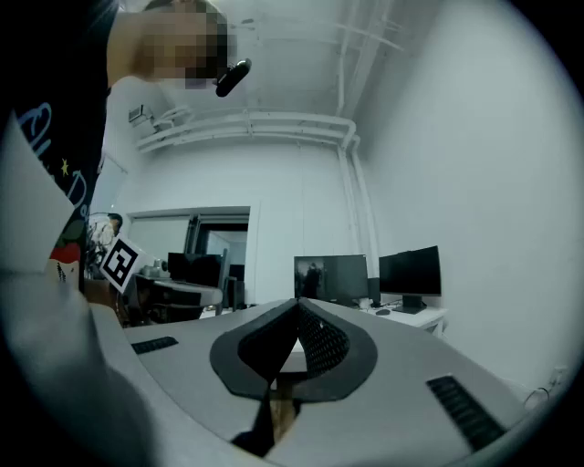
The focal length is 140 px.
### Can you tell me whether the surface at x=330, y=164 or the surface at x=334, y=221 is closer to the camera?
surface at x=334, y=221

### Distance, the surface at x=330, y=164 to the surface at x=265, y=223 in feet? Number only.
3.7

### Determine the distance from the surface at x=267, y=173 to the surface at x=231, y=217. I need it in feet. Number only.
2.2

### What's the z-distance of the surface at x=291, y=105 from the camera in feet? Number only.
5.1

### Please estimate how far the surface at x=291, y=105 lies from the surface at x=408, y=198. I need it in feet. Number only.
6.4

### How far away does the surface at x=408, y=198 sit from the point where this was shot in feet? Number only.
3.7

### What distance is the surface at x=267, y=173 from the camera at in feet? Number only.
5.2

